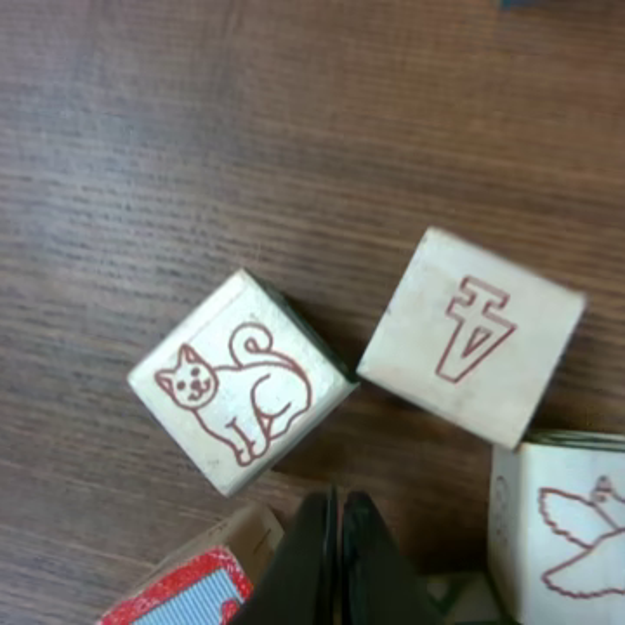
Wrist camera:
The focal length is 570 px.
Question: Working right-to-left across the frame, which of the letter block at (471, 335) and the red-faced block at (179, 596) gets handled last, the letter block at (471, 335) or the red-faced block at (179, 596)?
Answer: The red-faced block.

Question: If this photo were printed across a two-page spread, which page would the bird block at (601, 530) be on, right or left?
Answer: Right.

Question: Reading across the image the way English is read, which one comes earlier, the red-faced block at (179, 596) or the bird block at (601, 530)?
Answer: The red-faced block.

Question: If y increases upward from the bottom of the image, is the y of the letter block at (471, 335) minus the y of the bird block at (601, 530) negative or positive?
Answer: Positive.

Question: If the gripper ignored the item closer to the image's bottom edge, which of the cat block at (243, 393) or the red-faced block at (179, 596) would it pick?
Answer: The cat block.

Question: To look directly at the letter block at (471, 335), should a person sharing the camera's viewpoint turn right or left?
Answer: Right.

